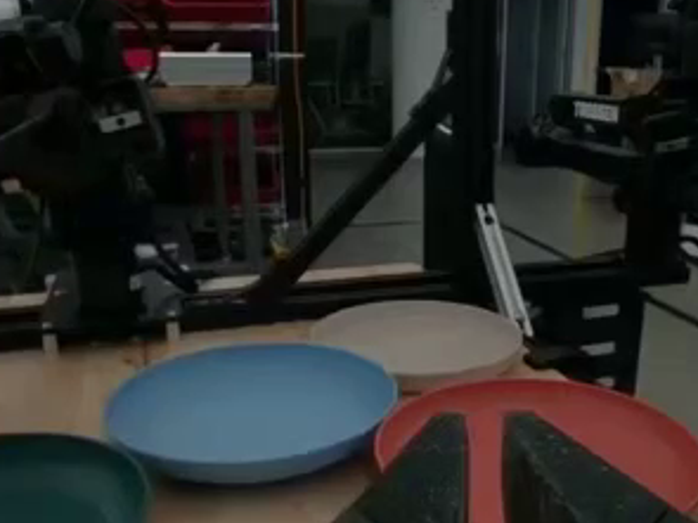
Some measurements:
Q: Need depth of the surface at (x=242, y=117) from the camera.
a) 1977 mm b) 2779 mm c) 1406 mm d) 1000 mm
A: b
Q: Find how much deeper the surface at (x=124, y=119) is than the surface at (x=450, y=450) in this image.
a) 771 mm b) 476 mm
A: b
Q: For this image, determine the depth of the surface at (x=315, y=467).
a) 470 mm b) 956 mm c) 330 mm d) 670 mm
A: a
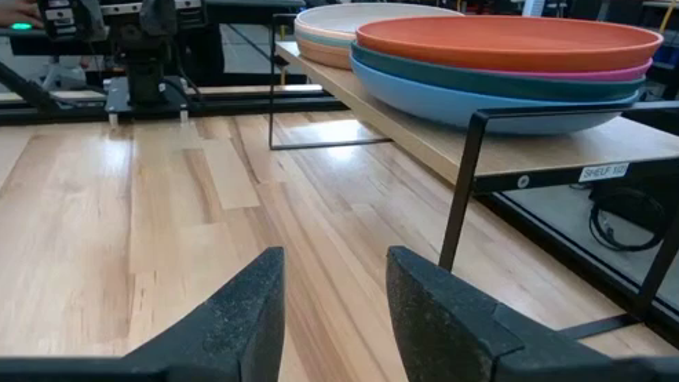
Q: Need depth of the surface at (x=145, y=8) from the camera.
a) 230 mm b) 457 mm
A: b
Q: Find how much deeper the surface at (x=234, y=203) is than the surface at (x=537, y=175) in this image.
a) 585 mm b) 224 mm c) 362 mm
A: b
Q: For this image, determine the depth of the surface at (x=342, y=33).
a) 688 mm b) 435 mm
A: b
